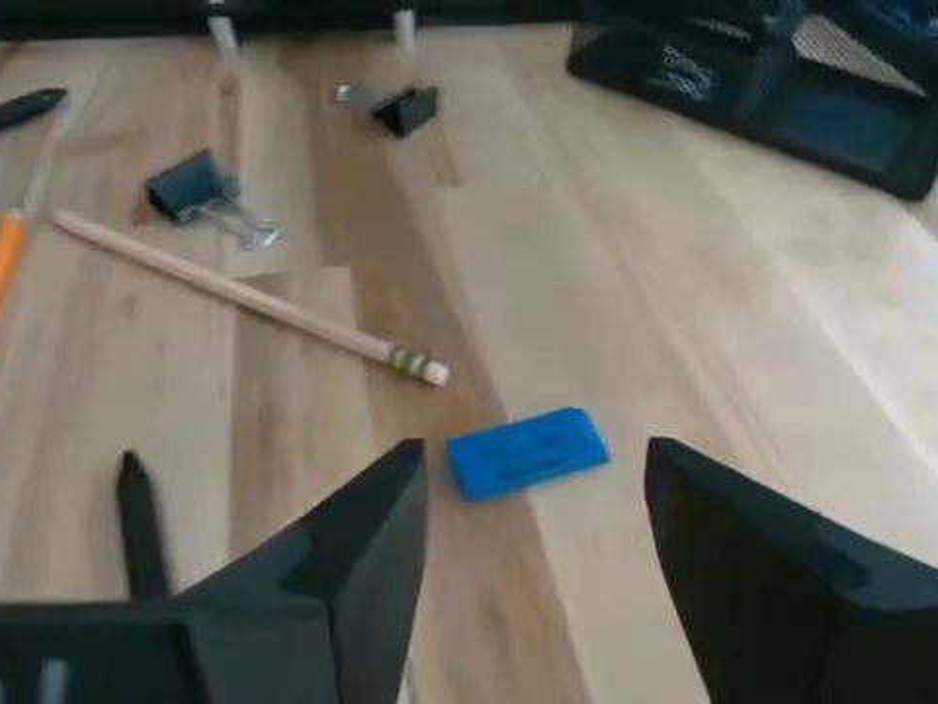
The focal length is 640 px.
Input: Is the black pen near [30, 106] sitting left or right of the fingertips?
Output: That's left.
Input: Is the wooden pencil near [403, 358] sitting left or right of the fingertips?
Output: That's left.
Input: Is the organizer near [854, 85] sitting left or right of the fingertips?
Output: That's right.
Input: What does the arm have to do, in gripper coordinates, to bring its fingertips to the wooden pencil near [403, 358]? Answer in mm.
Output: The gripper should go 39 mm to the left, 22 mm down and 106 mm forward.
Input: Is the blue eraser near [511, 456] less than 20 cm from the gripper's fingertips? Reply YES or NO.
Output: YES
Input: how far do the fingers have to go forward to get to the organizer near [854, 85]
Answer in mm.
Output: Looks like 301 mm.
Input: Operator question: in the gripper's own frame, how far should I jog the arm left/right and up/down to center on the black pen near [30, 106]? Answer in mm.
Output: To center the black pen near [30, 106] on the tool axis, the gripper moves 232 mm to the left and 60 mm up.
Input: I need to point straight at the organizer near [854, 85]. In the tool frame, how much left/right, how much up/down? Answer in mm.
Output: Aligning the claw with the organizer near [854, 85] in the tool frame takes 201 mm to the right and 72 mm up.
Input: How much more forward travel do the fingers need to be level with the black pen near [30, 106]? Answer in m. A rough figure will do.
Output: 0.23 m more.
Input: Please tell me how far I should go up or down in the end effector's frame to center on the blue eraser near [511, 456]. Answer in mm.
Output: The TCP, moving up or down in the end effector's frame to center on the blue eraser near [511, 456], needs to go 42 mm down.
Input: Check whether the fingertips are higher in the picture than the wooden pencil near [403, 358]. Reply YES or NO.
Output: NO.
